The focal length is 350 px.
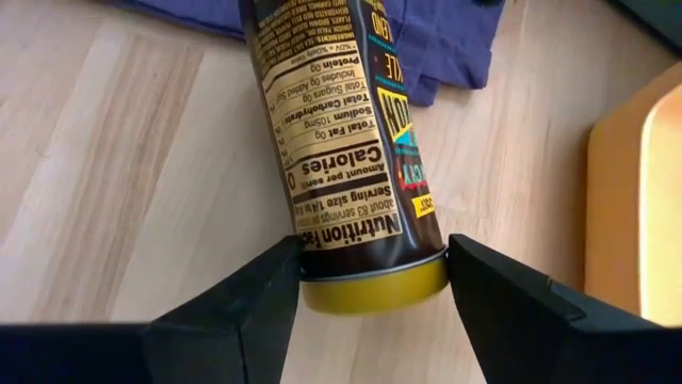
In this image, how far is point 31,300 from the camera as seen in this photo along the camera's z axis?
0.121 metres

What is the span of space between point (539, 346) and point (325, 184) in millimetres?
56

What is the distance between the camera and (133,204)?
0.128m

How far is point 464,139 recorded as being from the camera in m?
0.143

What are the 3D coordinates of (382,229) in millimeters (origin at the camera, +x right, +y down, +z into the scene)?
(10, 9, 85)

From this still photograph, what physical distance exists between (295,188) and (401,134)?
0.032 meters

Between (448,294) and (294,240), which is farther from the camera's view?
(448,294)

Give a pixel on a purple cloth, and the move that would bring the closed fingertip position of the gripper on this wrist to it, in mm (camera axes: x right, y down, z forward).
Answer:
(448, 43), offset (33, -79, 31)

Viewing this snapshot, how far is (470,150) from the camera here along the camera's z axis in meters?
0.143

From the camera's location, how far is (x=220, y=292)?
0.221ft

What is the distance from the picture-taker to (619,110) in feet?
0.442

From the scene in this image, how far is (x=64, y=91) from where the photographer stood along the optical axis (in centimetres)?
13.3

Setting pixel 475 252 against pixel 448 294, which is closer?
pixel 475 252

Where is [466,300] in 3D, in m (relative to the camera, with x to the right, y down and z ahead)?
(0.033, 0.029, 0.091)

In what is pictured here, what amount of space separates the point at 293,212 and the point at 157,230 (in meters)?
0.065

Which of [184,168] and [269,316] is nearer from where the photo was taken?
[269,316]

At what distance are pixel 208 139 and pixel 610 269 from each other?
0.157 metres

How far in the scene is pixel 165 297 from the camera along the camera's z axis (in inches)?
4.89
